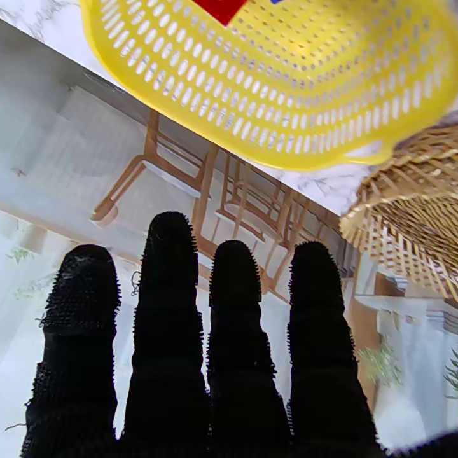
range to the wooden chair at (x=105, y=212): 58.4 centimetres
